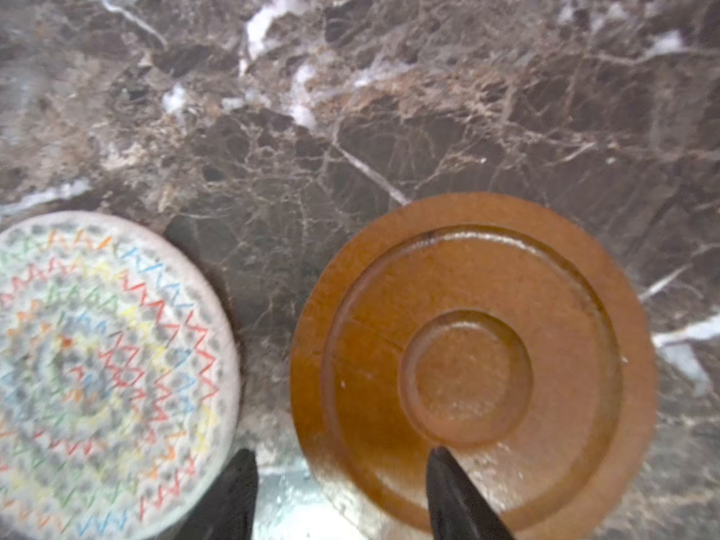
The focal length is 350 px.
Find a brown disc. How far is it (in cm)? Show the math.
Location: (474, 339)
Edge pixels: (291, 389), (653, 367)
Apparent span = sqrt((653 - 291)^2 + (389 - 367)^2) = 363 px
Real span: about 10.8 cm
Depth = focal length * real span / apparent span = 350 * 10.8 / 363 = 10.4 cm
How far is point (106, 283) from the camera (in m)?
0.114
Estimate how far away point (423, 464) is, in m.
0.108
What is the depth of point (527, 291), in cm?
10.4
